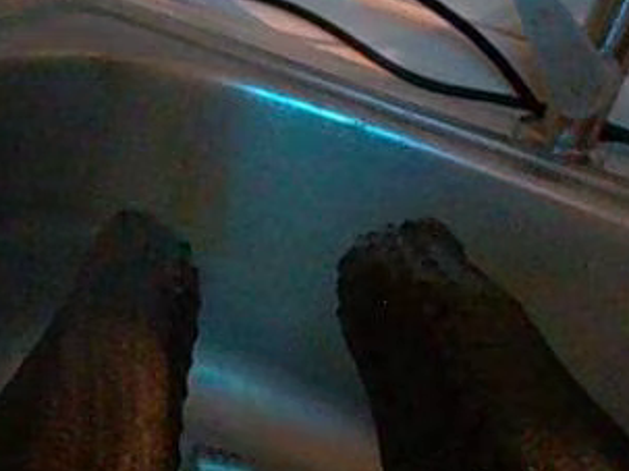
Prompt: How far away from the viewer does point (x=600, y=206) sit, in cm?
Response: 36.5 centimetres

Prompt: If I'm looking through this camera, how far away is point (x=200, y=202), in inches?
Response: 15.3 inches

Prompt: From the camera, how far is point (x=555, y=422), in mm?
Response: 68 millimetres

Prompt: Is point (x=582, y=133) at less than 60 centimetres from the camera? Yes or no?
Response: Yes

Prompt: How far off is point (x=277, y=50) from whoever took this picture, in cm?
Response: 42.6 centimetres

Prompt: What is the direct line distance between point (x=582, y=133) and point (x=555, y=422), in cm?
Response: 34.3 centimetres

